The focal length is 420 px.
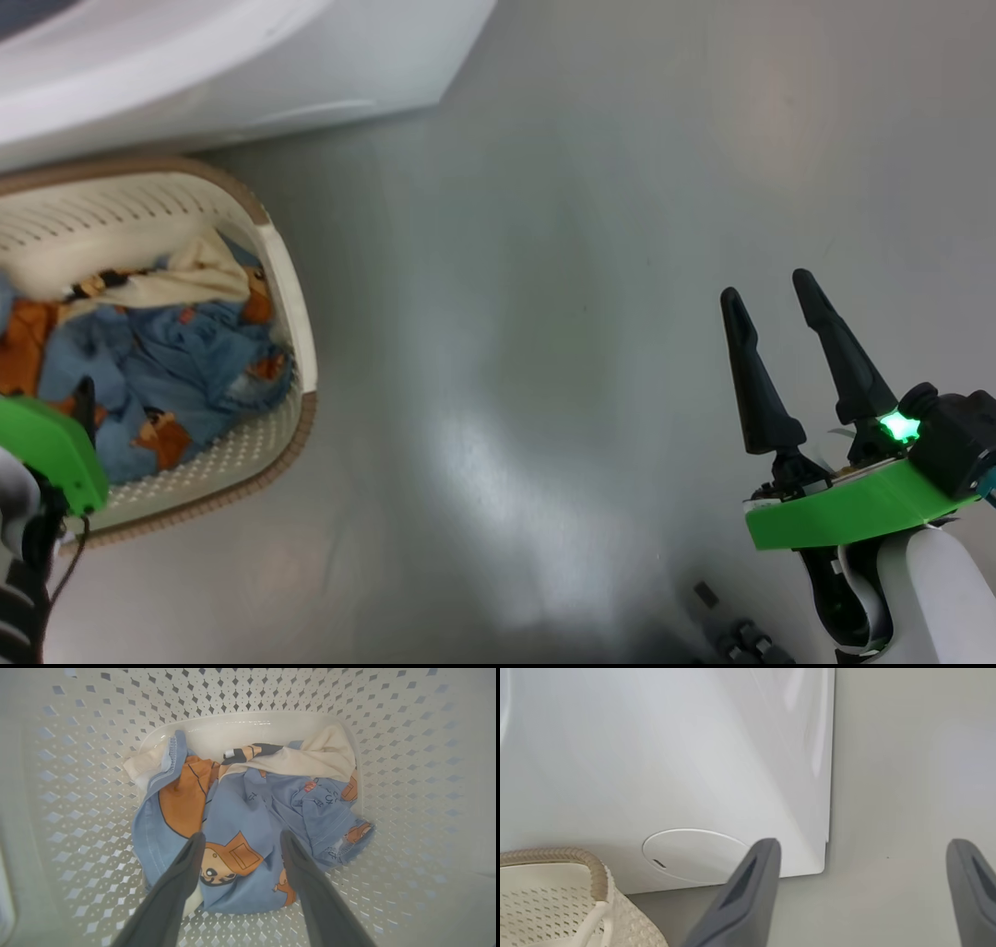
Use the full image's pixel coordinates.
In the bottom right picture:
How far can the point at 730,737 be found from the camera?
0.297 meters

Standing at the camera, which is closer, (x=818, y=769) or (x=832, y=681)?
(x=818, y=769)

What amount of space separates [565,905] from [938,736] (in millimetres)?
478

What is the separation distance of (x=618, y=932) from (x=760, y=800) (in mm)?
153

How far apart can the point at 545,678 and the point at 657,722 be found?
6.6 centimetres

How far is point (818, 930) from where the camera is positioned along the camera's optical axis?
424mm

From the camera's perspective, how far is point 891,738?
1.752 feet

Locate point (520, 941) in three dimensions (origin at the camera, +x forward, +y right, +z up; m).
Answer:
(0.563, -0.257, -0.155)

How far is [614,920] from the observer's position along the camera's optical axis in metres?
0.365

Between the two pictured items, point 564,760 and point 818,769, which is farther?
point 818,769

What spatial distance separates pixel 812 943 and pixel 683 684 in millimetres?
280

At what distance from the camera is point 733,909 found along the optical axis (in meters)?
0.084

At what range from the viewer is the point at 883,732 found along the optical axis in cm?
54.5

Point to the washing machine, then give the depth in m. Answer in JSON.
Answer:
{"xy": [603, 691], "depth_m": 0.280}

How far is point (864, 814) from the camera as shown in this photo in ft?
1.578

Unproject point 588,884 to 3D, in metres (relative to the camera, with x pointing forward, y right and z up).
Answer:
(0.458, -0.150, -0.074)

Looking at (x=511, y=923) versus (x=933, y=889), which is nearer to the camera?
(x=933, y=889)

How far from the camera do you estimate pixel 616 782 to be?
1.169 feet
